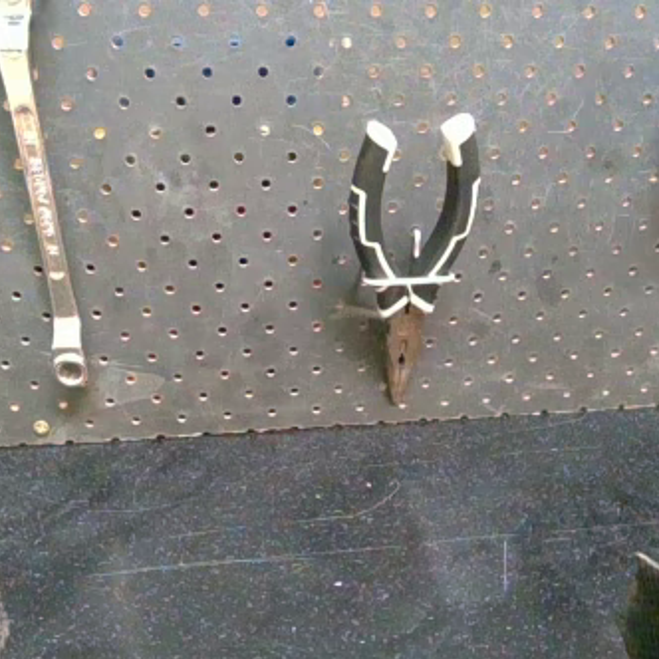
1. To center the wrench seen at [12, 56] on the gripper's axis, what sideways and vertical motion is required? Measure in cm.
left: 12.7 / up: 7.0
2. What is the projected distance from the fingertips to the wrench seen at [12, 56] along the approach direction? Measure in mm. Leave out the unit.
225
